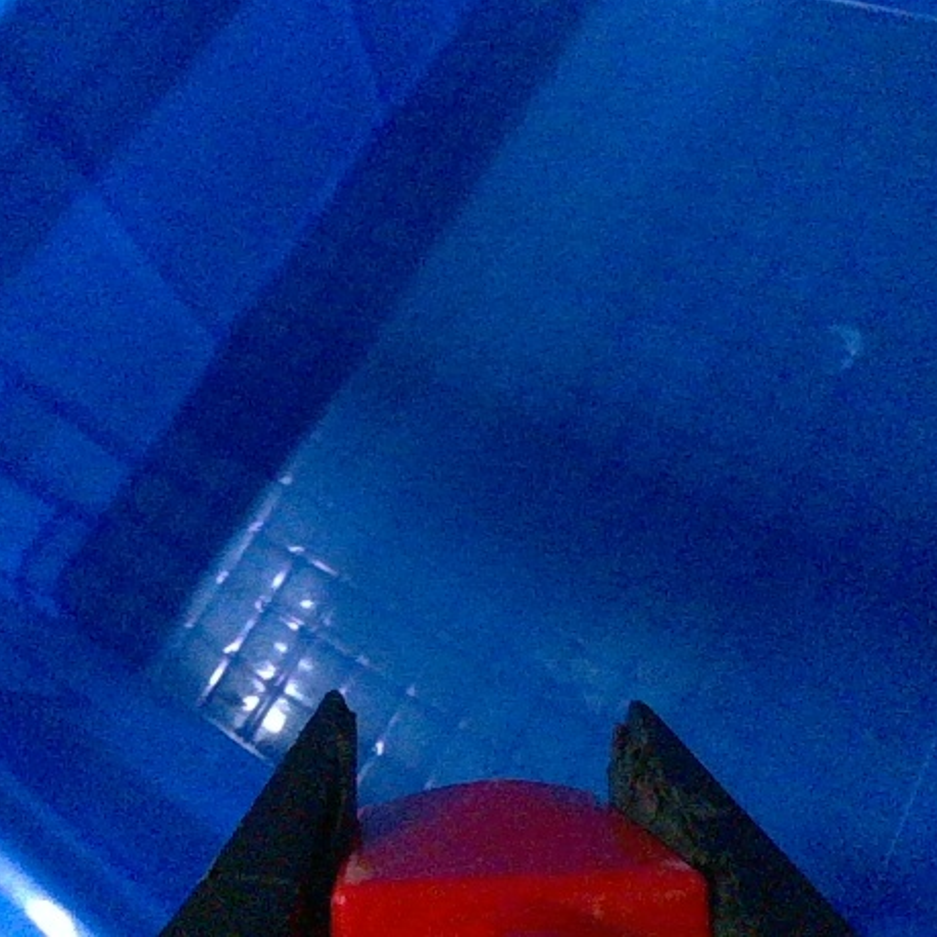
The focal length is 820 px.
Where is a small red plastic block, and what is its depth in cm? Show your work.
Position in the image: (488, 856)
Edges: (350, 858), (678, 858)
Size in the image = 678 − 350 = 328 px
Real size ≈ 2.9 cm
Depth = focal length × real size ÷ size in the image = 820 × 2.9 ÷ 328 = 7.2 cm
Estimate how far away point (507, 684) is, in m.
0.280
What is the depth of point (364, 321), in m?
0.351
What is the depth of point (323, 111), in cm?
35.3
